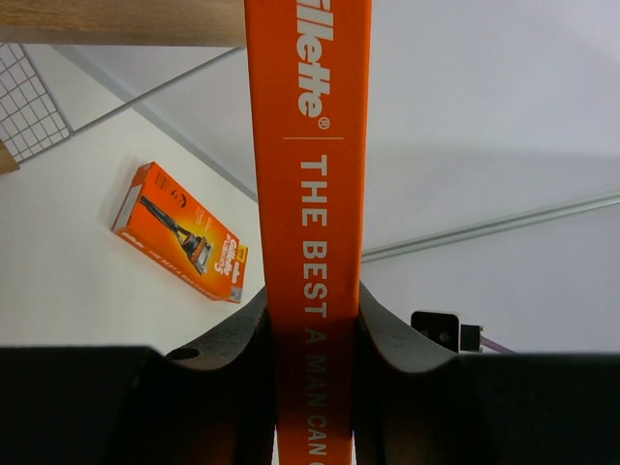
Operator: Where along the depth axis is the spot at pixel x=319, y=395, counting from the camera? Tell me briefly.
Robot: 105 millimeters from the camera.
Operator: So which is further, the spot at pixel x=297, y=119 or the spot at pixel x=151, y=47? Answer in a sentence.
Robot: The more distant is the spot at pixel x=151, y=47.
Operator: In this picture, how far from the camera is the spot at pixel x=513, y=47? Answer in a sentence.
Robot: It's 473 millimeters away.
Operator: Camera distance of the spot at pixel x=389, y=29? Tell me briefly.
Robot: Looks like 435 millimeters.
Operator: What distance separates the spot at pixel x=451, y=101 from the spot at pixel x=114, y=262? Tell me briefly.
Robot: Roughly 489 millimeters in a straight line.
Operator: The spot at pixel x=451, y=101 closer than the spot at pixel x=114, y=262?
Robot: No
